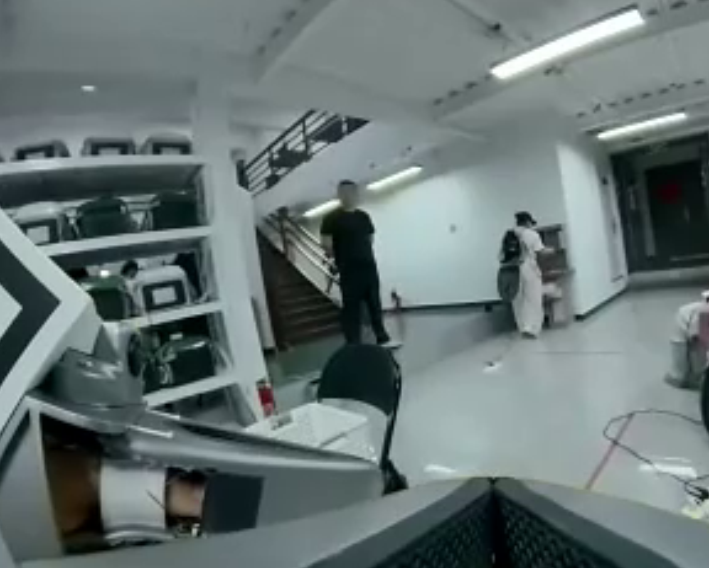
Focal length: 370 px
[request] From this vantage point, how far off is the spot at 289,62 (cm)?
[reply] 304.8 centimetres, roughly.
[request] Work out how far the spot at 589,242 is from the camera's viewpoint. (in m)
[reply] It's about 4.347 metres away.
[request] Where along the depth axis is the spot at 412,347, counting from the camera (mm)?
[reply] 3859 millimetres, roughly.
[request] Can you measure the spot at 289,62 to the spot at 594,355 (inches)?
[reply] That's roughly 141.8 inches.
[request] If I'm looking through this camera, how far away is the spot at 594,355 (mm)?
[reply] The camera is 2635 millimetres from the spot at 594,355.
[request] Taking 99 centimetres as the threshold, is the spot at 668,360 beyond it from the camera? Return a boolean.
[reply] true
